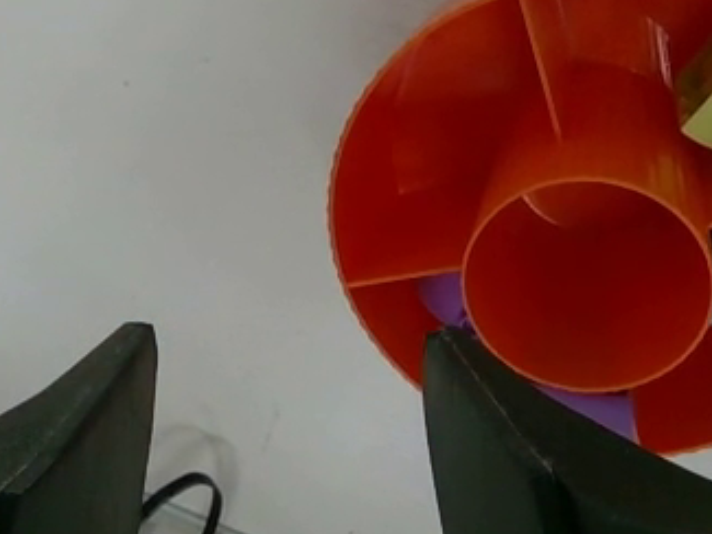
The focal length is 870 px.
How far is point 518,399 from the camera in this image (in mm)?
109

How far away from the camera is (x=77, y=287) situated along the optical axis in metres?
0.43

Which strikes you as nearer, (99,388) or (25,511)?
(25,511)

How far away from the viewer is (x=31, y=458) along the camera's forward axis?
0.09 metres

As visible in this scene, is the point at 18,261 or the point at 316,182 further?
the point at 18,261

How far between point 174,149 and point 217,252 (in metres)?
0.05

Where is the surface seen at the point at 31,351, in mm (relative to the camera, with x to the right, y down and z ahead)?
(-175, 45, 456)

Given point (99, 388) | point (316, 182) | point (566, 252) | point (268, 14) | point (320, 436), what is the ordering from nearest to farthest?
point (99, 388)
point (566, 252)
point (268, 14)
point (316, 182)
point (320, 436)

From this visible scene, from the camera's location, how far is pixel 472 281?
0.23 m

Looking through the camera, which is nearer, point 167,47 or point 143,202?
point 167,47

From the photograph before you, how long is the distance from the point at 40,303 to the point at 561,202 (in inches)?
10.73

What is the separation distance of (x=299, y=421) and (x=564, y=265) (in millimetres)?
188

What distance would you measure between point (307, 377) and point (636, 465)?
1.083 feet

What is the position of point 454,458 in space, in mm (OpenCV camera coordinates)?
(13, 26, 122)

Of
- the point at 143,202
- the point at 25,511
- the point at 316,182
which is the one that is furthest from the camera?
the point at 143,202

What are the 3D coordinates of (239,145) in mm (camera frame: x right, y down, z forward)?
(-50, -52, 363)

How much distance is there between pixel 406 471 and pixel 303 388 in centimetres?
6.4

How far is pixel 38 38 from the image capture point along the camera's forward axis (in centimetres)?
36.4

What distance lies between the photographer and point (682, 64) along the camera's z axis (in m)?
0.28

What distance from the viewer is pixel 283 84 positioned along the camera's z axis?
34.4 cm

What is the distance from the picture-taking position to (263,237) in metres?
0.38

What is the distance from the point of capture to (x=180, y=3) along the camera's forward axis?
33.9 centimetres

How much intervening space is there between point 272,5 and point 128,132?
92 millimetres
